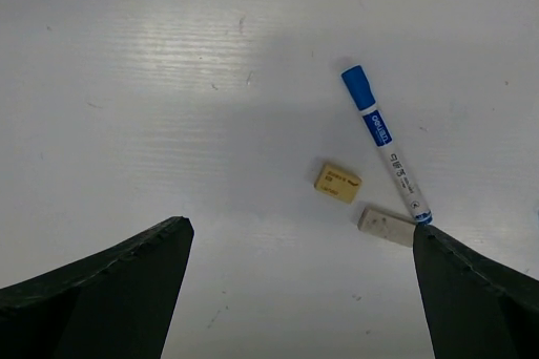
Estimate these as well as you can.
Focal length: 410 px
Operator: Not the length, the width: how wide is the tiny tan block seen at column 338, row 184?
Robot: Approximately 0.9 in.
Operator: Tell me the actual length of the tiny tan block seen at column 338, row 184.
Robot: Approximately 1.3 in.
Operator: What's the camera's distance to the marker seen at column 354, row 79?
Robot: Approximately 12.1 in.
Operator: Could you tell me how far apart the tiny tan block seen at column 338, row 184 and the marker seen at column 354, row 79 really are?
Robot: Approximately 3.2 in.
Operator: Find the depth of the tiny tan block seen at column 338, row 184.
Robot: Approximately 13.0 in.
